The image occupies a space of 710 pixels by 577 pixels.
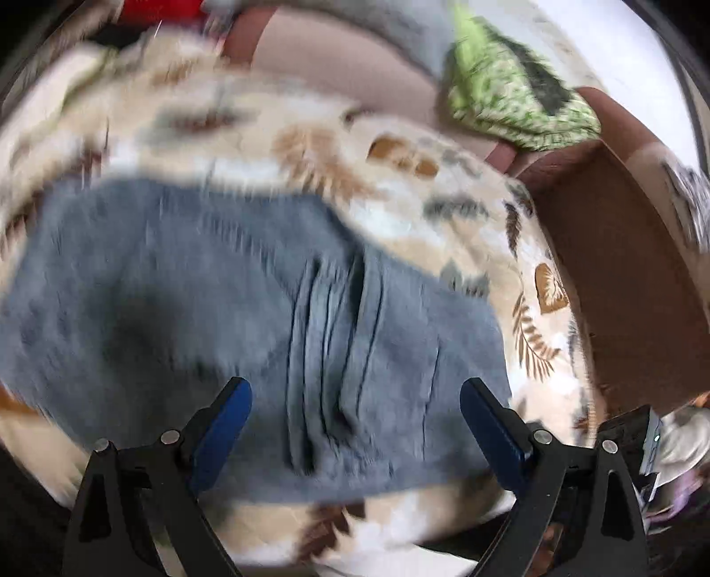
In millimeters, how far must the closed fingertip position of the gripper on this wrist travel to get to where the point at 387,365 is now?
70

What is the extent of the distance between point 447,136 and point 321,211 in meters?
0.514

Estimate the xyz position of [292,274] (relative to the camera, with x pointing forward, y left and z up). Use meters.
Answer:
(0.198, 0.046, 0.023)

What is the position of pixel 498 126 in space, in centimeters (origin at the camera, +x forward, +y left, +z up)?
(46.7, -33.6, 41.4)

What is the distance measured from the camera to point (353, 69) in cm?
41.8

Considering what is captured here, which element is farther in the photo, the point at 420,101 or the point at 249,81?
the point at 420,101

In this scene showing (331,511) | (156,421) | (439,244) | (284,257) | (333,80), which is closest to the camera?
(156,421)

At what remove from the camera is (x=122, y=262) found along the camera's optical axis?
120 mm

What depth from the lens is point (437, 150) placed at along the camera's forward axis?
0.481 metres

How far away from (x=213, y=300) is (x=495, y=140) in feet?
2.375

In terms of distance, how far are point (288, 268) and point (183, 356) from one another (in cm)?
10.0

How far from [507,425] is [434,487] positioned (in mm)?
159

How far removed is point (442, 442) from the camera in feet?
0.621

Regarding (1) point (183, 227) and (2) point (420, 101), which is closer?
(1) point (183, 227)

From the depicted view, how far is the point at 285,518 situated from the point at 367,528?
6.4cm

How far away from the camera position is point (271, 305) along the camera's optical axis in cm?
17.9

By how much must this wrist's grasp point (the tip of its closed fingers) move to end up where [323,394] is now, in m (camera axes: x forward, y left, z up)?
(0.041, 0.020, -0.024)

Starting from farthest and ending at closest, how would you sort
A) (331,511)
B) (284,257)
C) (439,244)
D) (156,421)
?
(439,244) > (284,257) > (331,511) > (156,421)

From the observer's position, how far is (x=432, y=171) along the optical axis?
1.364 ft

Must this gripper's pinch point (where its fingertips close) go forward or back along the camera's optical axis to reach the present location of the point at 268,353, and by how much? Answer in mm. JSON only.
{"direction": "forward", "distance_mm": 35}

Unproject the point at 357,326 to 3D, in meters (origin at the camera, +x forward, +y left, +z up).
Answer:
(0.199, -0.003, -0.016)

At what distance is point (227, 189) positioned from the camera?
0.215 m

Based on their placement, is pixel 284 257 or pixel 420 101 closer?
pixel 284 257

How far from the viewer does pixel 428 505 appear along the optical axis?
177 mm

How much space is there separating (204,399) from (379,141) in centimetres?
43.0

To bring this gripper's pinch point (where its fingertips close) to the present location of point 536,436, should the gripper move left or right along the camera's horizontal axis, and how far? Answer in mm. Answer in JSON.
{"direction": "right", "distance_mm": 60}

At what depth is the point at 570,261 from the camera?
1.797 ft
